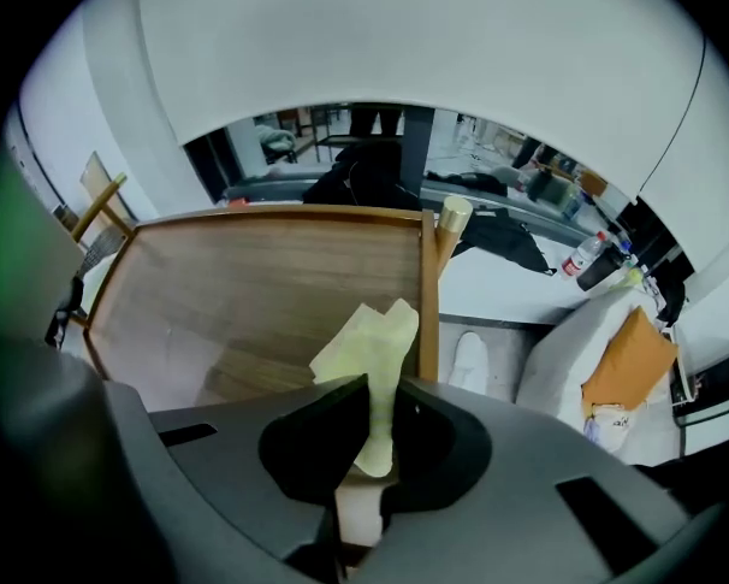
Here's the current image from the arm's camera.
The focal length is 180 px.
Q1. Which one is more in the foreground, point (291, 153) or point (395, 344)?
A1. Point (395, 344)

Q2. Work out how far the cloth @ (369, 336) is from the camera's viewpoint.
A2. 12.6 centimeters

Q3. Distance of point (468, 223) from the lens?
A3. 52.1 centimeters

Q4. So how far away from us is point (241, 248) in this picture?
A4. 18.6 centimeters

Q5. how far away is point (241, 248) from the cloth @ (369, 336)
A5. 17.6 centimeters

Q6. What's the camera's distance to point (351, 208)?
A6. 17.9 centimeters

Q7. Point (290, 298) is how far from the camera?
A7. 15.2 centimeters

